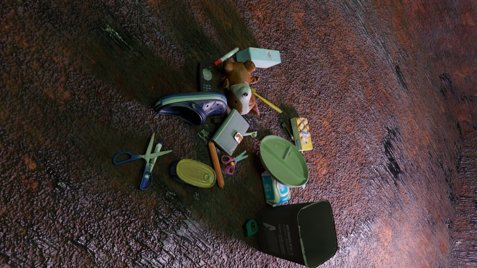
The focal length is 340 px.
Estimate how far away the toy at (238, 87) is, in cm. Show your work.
Opposite edges: (241, 61), (241, 114)
True size parallel to the image plane ≈ 18.4 cm
Apparent size = 114 - 61 = 53 px
Depth = focal length · true size / apparent size = 340 · 18.4 / 53 = 118.0 cm
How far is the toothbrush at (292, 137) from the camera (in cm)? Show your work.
Opposite edges: (281, 122), (303, 153)
True size parallel to the image plane ≈ 15.9 cm
Apparent size = √((303 - 281)² + (153 - 122)²) = 38 px
Depth = focal length · true size / apparent size = 340 · 15.9 / 38 = 142.3 cm
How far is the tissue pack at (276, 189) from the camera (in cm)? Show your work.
Opposite edges: (267, 172), (273, 206)
True size parallel to the image plane ≈ 13.1 cm
Apparent size = √((273 - 267)² + (206 - 172)²) = 35 px
Depth = focal length · true size / apparent size = 340 · 13.1 / 35 = 127.3 cm
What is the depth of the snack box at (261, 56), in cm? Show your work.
Opposite edges: (235, 55), (280, 60)
True size parallel to the image plane ≈ 17.3 cm
Apparent size = √((280 - 235)² + (60 - 55)²) = 45 px
Depth = focal length · true size / apparent size = 340 · 17.3 / 45 = 130.7 cm
